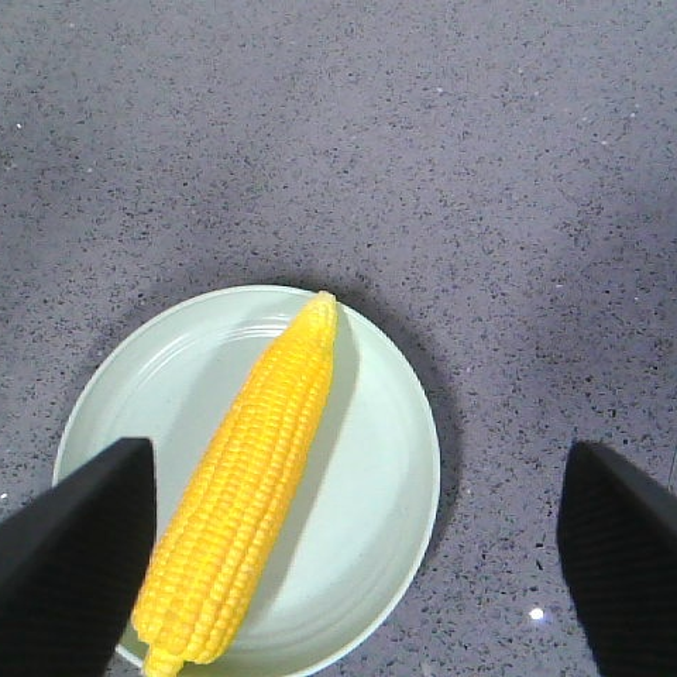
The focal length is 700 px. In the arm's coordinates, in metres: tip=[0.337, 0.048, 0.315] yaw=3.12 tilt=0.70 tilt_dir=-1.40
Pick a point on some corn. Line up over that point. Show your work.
Corn: at (212, 553)
Where the gripper would land: (425, 530)
Offset right in the image ≈ -0.092 m
Offset up in the image ≈ -0.012 m
Image right, in the arm's axes = (cos(yaw), sin(yaw)) = (cos(3.12), sin(3.12)) = (-1.000, 0.022)
Image up, in the arm's axes = (-sin(yaw), cos(yaw)) = (-0.022, -1.000)
Move = offset right × image right + offset up × image up = -0.092 × (-1.000, 0.022) + (-0.012) × (-0.022, -1.000) = (0.092, 0.010) m
New position = tip + move = (0.337, 0.048) + (0.092, 0.010) = (0.429, 0.058) m
Distance to move = √(0.092² + 0.010²) = 0.093 m
Lined up to begin with (within 0.02 m)? 0.093 ≥ 0.02, so no
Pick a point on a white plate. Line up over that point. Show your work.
White plate: at (350, 550)
Where the gripper would land: (425, 530)
Offset right in the image ≈ -0.037 m
Offset up in the image ≈ -0.010 m
Image right, in the arm's axes = (cos(yaw), sin(yaw)) = (cos(3.12), sin(3.12)) = (-1.000, 0.022)
Image up, in the arm's axes = (-sin(yaw), cos(yaw)) = (-0.022, -1.000)
Move = offset right × image right + offset up × image up = -0.037 × (-1.000, 0.022) + (-0.010) × (-0.022, -1.000) = (0.037, 0.009) m
New position = tip + move = (0.337, 0.048) + (0.037, 0.009) = (0.374, 0.057) m
Distance to move = √(0.037² + 0.009²) = 0.038 m
Lined up to begin with (within 0.02 m)? 0.038 ≥ 0.02, so no
